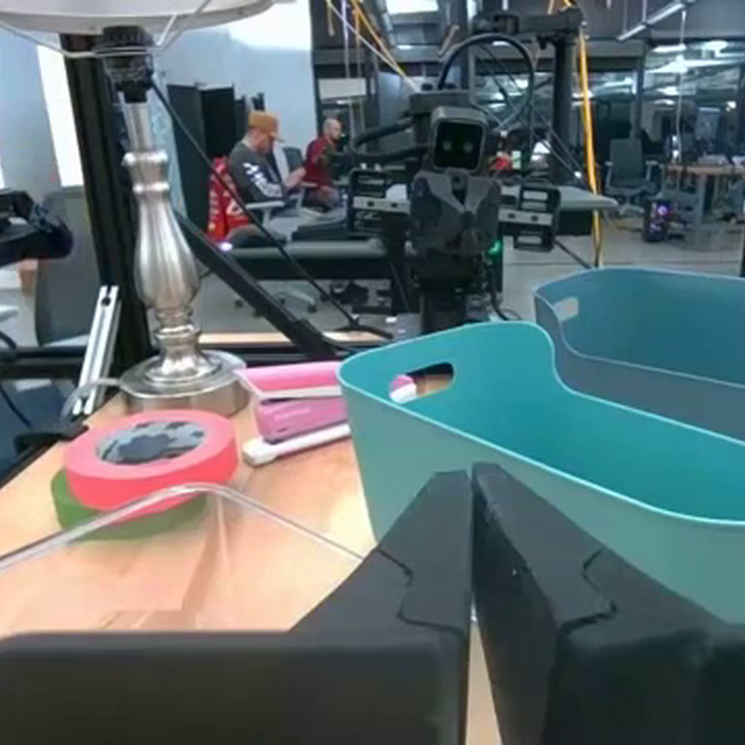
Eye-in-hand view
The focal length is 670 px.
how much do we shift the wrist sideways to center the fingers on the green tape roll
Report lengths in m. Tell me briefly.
Probably 0.241 m left.
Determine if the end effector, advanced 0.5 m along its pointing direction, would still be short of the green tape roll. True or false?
false
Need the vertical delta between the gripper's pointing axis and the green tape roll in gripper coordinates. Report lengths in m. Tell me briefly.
Just 0.192 m down.
